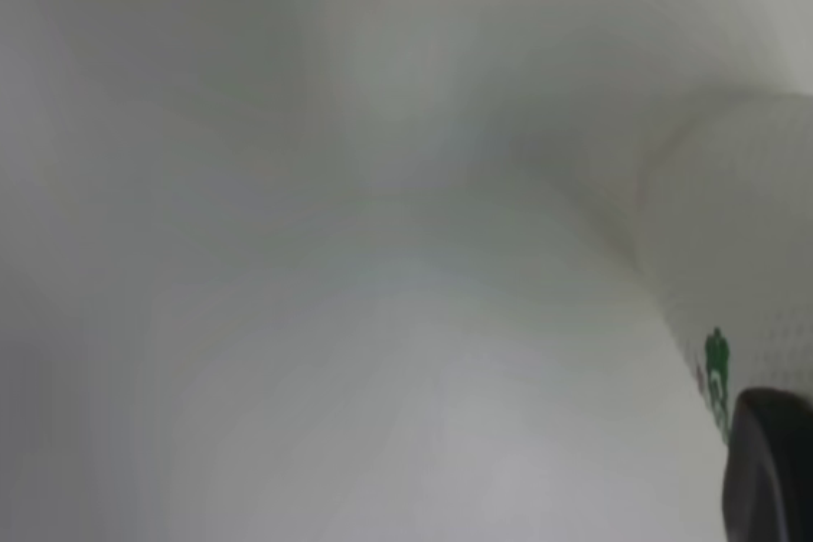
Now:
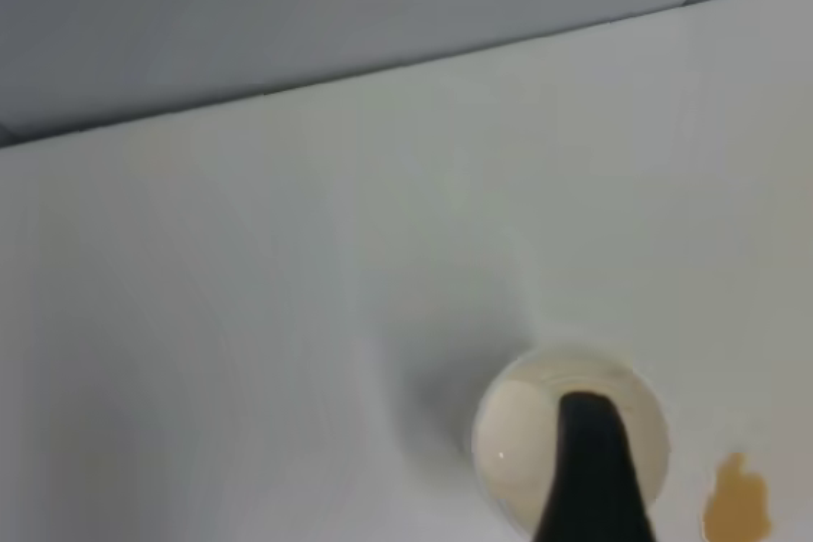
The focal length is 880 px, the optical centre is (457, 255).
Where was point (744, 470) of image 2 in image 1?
out of view
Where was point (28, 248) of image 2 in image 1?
out of view
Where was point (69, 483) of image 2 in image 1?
out of view
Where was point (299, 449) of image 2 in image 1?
[214, 186]
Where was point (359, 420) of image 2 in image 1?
[352, 126]
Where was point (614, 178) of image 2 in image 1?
out of view
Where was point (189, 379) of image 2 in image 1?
out of view
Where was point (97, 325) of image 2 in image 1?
out of view
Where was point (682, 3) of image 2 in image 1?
out of view
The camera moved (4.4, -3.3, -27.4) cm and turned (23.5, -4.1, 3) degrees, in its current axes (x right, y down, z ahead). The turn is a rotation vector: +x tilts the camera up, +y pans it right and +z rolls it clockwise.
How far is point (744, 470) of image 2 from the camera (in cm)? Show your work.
In image 1: out of view, so can't triangulate
Estimated depth ≈ 51.3 cm
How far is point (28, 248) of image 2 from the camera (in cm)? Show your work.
In image 1: out of view, so can't triangulate
Estimated depth ≈ 46.9 cm
